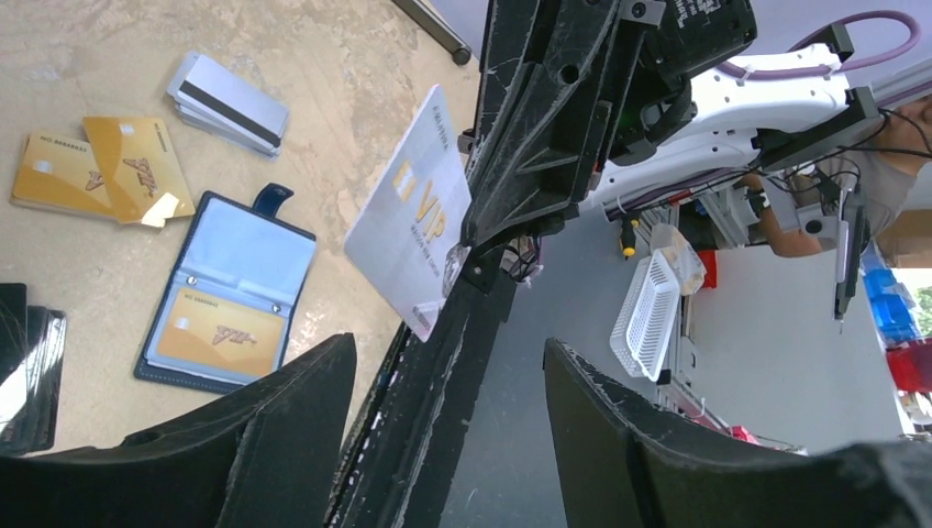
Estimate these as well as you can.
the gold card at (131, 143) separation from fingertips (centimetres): 35.9
